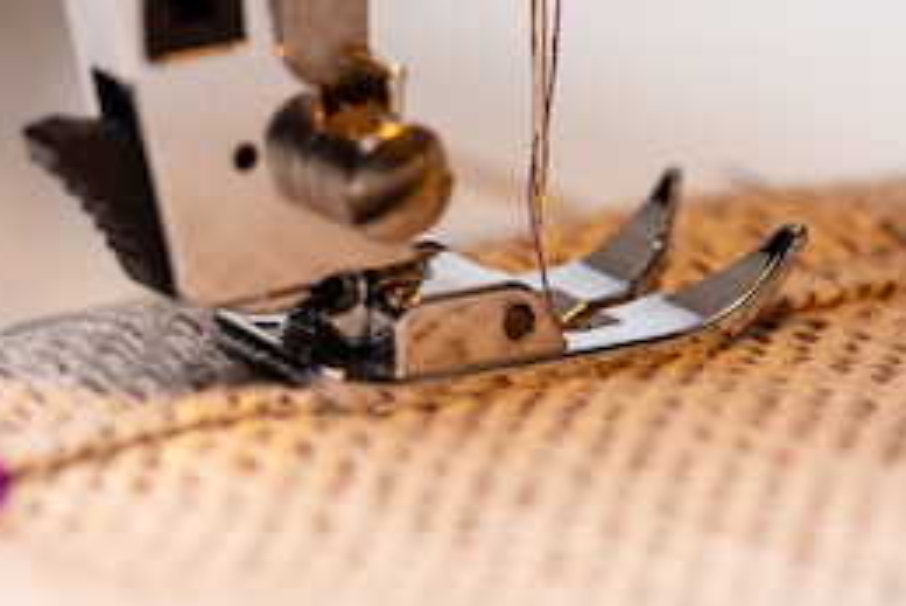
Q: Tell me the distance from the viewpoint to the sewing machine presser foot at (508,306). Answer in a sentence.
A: Its depth is about 285 mm.
